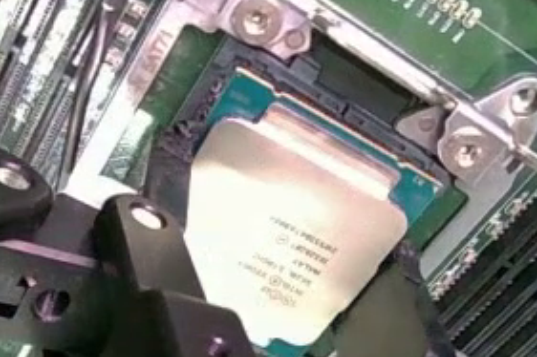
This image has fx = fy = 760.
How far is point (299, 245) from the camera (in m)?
0.148
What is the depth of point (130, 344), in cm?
9.0
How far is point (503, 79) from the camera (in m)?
0.139
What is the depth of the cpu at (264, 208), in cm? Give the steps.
True size ≈ 4.3 cm
Opposite edges: (191, 161), (373, 278)
Size in pixels = √((373 − 191)² + (278 − 161)²) = 216 px
Depth = focal length × true size ÷ size in pixels = 760 × 4.3 ÷ 216 = 15.1 cm
